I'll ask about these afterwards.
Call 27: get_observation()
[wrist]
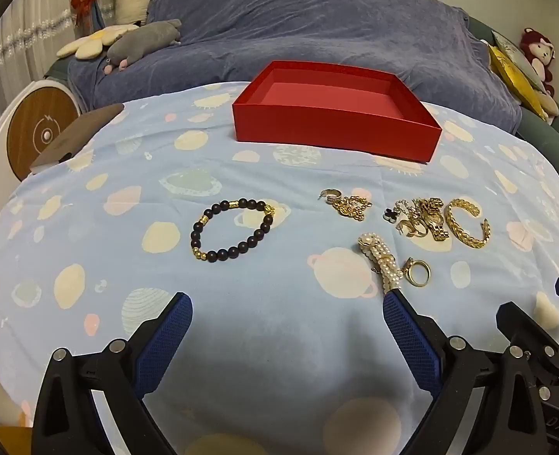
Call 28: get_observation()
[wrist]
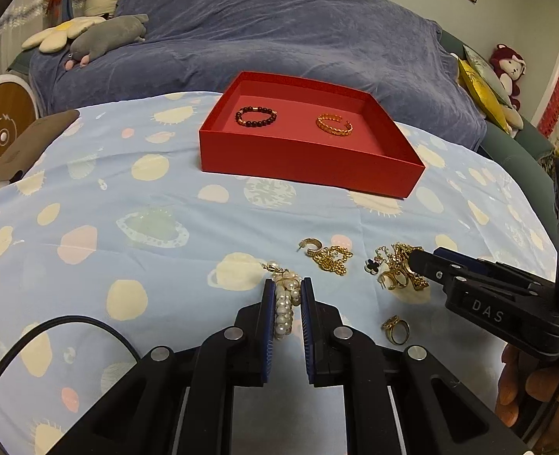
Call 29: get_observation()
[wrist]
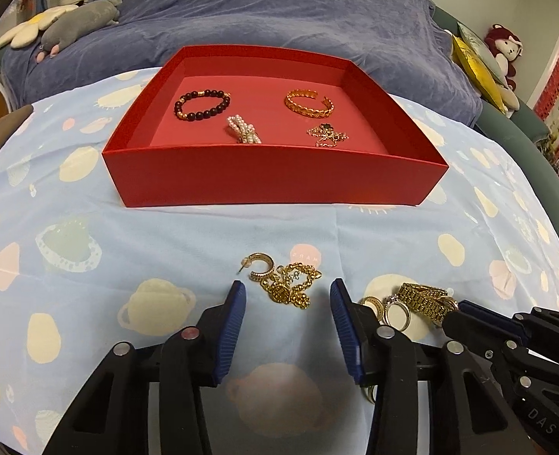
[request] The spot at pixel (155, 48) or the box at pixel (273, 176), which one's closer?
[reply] the box at pixel (273, 176)
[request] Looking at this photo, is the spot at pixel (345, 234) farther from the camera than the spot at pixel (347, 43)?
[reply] no
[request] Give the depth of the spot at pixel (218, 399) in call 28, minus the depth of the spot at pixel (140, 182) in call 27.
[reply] -17.8 cm
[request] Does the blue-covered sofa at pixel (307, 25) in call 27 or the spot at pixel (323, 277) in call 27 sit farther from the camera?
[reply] the blue-covered sofa at pixel (307, 25) in call 27
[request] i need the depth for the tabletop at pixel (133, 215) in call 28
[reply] 18.9 cm
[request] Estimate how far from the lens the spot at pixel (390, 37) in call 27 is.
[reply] 82.8 cm
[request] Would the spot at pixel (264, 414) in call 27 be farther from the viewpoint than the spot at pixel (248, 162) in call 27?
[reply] no
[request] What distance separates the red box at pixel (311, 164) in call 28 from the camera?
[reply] 23.1 cm
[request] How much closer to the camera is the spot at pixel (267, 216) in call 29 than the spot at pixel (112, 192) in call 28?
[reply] 4.4 cm
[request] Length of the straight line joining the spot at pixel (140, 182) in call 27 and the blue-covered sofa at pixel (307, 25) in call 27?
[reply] 114.7 cm
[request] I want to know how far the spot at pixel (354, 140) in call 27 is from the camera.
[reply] 24.5 cm
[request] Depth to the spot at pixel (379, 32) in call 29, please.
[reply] 78.8 cm
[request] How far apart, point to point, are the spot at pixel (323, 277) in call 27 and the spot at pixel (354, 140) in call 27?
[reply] 16.5 cm
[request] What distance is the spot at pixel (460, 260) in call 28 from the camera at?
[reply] 16.0 cm
